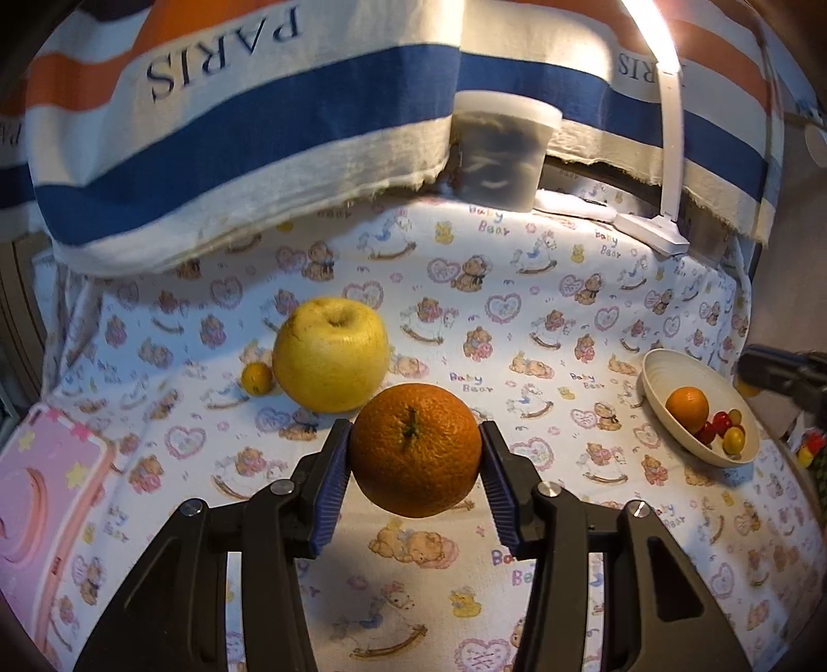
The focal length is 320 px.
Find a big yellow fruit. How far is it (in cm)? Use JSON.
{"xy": [331, 353], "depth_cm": 20.1}
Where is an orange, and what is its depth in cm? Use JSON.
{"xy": [414, 448], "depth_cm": 9.5}
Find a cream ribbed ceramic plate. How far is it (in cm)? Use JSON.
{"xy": [667, 369], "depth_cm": 30.5}
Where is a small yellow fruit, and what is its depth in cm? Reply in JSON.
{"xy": [257, 376], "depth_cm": 23.1}
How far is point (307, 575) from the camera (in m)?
0.131
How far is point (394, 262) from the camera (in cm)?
26.1
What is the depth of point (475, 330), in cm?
30.5
